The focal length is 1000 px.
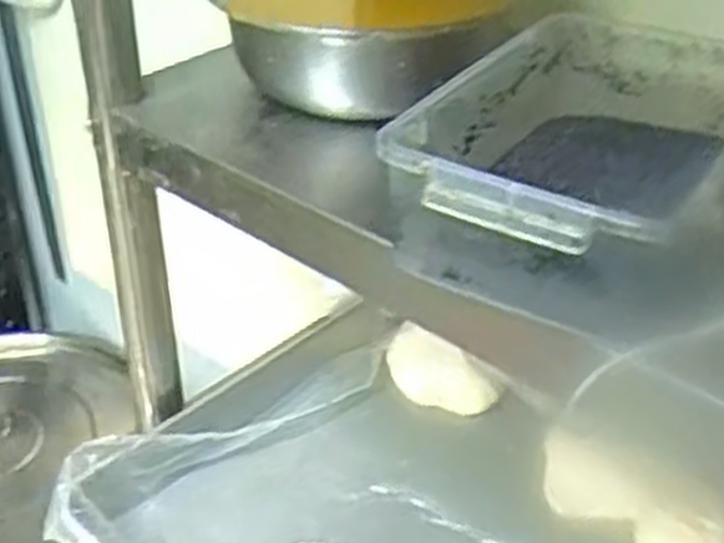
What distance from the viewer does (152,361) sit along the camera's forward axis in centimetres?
74.3

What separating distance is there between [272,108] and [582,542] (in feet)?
1.215

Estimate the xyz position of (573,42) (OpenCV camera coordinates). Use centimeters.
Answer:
(11.9, -12.8, 55.9)

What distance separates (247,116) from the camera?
1.926 feet

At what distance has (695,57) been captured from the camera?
0.536 meters

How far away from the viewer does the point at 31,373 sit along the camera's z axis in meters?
1.487

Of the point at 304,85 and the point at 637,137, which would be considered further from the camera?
the point at 304,85

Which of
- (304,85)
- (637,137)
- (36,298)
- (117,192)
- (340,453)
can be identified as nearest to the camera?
(637,137)

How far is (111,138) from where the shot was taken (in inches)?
24.68

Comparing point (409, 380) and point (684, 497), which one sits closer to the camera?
point (684, 497)

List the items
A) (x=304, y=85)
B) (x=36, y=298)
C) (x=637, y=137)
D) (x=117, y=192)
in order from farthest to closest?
1. (x=36, y=298)
2. (x=117, y=192)
3. (x=304, y=85)
4. (x=637, y=137)

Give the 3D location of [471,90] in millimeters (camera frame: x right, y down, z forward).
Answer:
(53, -87, 480)

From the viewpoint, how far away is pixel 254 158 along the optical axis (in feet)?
1.951

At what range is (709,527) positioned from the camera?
670 mm

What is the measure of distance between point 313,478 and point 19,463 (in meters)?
0.741

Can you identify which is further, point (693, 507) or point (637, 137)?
point (693, 507)

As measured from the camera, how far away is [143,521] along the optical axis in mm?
707

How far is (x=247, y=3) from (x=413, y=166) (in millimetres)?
308

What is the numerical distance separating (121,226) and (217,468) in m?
0.206

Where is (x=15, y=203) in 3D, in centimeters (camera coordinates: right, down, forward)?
(-53.0, -10.4, 151.0)

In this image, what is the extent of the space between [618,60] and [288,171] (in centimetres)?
20.2

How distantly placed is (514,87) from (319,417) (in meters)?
0.357

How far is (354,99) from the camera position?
22.75 inches
